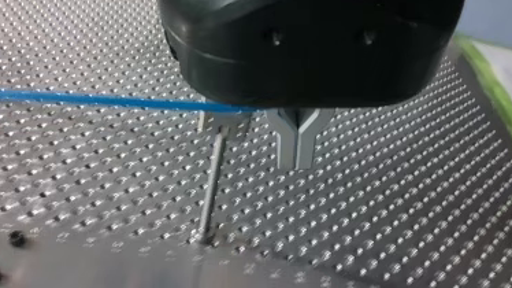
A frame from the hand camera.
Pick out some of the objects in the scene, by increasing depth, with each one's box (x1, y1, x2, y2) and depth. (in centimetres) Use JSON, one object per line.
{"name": "metal rod", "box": [197, 128, 229, 244], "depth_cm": 27.6}
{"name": "black screw", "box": [8, 230, 26, 247], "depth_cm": 29.5}

